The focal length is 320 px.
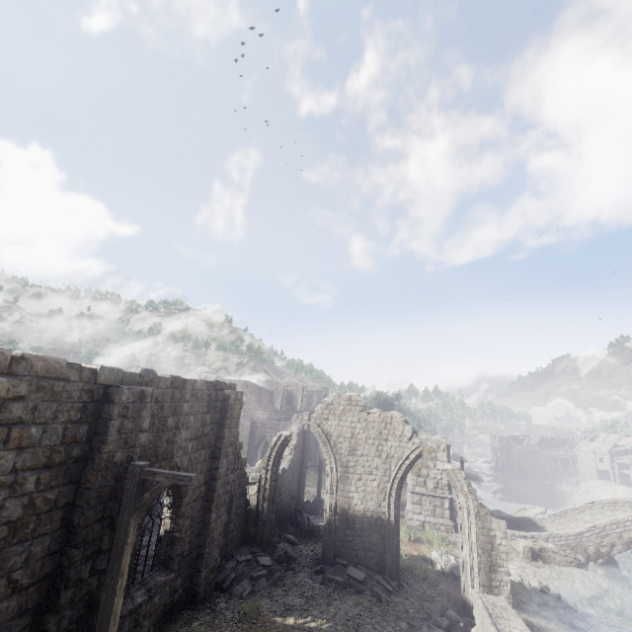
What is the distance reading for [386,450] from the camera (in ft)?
48.9

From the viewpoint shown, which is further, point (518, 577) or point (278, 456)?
point (518, 577)

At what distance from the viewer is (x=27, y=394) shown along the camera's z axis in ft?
18.9

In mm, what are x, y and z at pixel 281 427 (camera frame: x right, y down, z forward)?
(-4067, 13260, 37719)

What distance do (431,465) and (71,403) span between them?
2358 cm

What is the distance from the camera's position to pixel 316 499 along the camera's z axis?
22812 millimetres

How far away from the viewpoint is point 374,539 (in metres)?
14.0

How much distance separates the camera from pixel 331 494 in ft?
48.6

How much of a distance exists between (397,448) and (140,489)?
1128 centimetres

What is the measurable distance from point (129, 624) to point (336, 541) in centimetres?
866

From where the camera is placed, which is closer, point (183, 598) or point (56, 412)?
point (56, 412)

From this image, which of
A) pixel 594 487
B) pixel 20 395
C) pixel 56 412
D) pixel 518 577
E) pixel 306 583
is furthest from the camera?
pixel 594 487

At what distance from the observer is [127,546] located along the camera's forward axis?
660 centimetres

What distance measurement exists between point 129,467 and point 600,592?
87.3ft

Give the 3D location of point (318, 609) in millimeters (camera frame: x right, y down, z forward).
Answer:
(85, 10154, 10922)

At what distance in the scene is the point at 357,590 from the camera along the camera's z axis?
12461 millimetres

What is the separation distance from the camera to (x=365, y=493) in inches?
575

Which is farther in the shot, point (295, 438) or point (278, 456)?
point (295, 438)

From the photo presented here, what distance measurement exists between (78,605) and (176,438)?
4036 millimetres

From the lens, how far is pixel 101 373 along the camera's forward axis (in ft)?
23.4

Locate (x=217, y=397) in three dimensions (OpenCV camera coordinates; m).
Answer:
(-3.81, 3.16, 12.25)

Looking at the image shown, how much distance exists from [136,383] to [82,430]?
1579 millimetres

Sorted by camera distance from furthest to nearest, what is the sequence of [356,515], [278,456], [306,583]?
[278,456]
[356,515]
[306,583]
